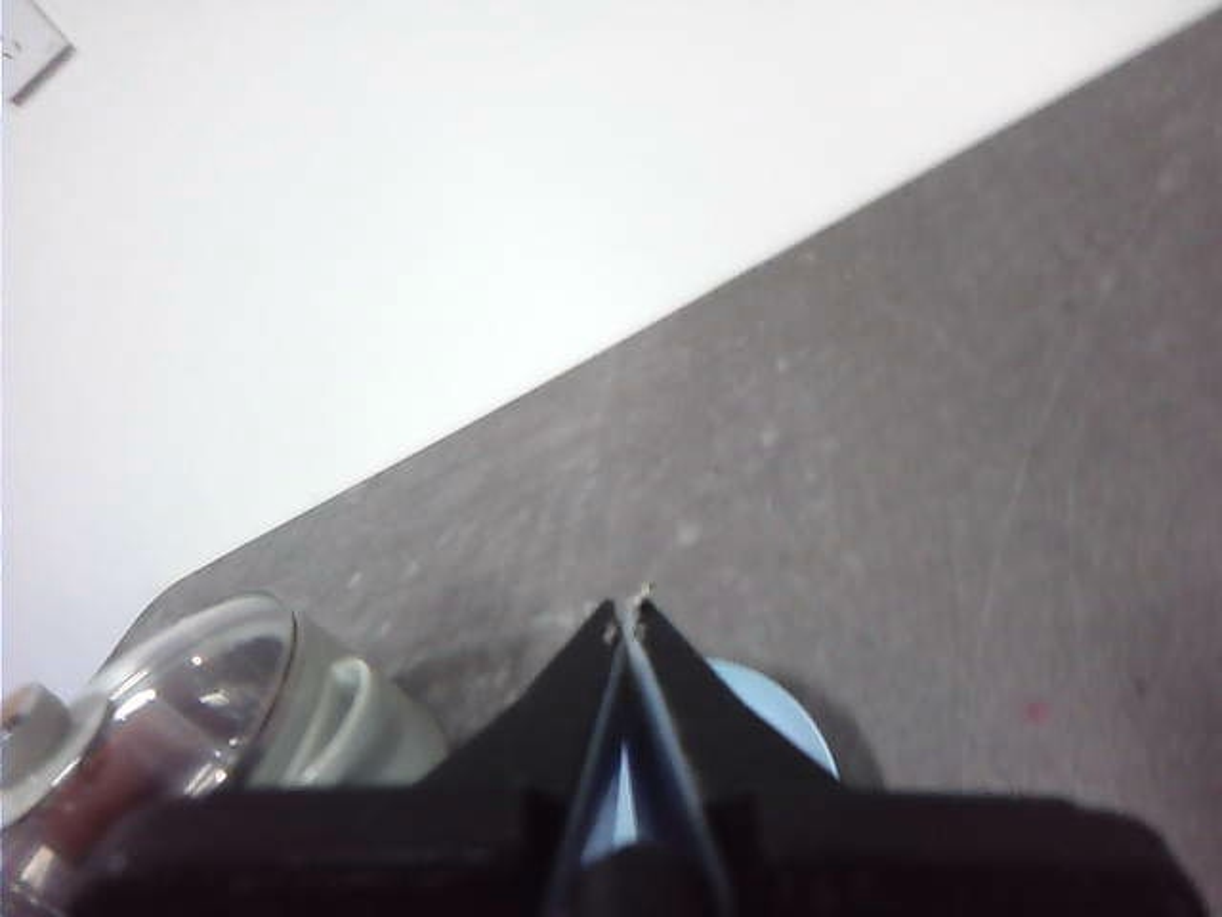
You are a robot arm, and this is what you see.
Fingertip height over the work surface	22 centimetres
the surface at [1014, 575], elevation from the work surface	0 centimetres
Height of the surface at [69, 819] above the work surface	15 centimetres
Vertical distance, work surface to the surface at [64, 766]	17 centimetres
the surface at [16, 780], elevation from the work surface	17 centimetres
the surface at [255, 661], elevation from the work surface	11 centimetres
